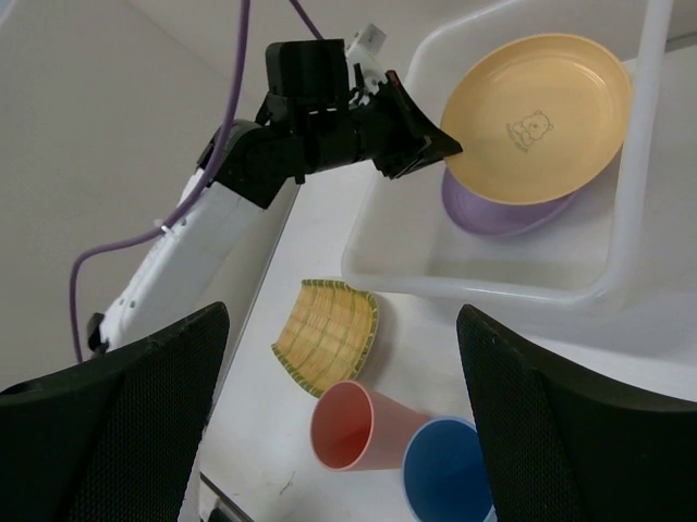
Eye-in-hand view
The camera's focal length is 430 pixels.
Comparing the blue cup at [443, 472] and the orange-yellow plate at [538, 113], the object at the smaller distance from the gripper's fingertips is the blue cup.
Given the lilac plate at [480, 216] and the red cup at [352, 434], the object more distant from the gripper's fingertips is the lilac plate.
